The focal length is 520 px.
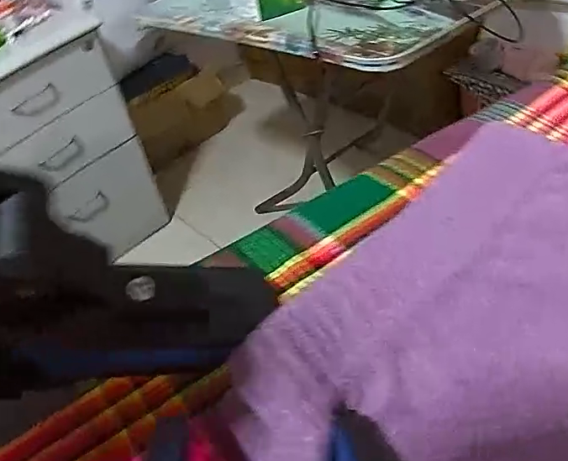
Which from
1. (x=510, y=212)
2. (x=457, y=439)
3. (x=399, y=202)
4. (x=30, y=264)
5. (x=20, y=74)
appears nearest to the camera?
(x=30, y=264)

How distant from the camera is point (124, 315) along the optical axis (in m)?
0.096

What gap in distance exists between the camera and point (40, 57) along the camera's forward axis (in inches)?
36.11

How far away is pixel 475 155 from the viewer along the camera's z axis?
0.159 meters

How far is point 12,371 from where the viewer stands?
0.123 metres

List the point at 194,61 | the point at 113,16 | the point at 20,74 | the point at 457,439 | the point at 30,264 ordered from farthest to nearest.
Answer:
the point at 194,61, the point at 113,16, the point at 20,74, the point at 457,439, the point at 30,264

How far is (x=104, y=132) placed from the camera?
1099 mm

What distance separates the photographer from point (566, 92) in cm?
23.9

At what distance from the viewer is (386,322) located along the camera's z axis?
0.415 feet

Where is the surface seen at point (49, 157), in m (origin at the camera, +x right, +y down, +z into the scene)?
(-0.499, -0.168, 1.019)

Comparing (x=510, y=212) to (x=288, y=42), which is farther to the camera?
(x=288, y=42)

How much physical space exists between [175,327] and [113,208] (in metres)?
1.155

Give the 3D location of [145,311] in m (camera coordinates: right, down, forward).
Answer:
(-0.027, 0.016, 0.099)

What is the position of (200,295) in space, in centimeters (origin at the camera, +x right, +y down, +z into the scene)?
(-1.8, 1.4, 10.9)

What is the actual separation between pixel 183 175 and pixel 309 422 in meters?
1.398

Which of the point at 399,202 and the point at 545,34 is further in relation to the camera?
the point at 545,34

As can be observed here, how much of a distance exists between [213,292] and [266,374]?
23 mm

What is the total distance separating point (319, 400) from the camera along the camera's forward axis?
0.115 metres

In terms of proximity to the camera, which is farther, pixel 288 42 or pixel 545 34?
pixel 545 34

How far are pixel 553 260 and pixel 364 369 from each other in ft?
0.208

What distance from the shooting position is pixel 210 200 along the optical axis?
1356 millimetres

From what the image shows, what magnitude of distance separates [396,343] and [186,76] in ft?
4.725

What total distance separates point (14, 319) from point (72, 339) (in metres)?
0.015
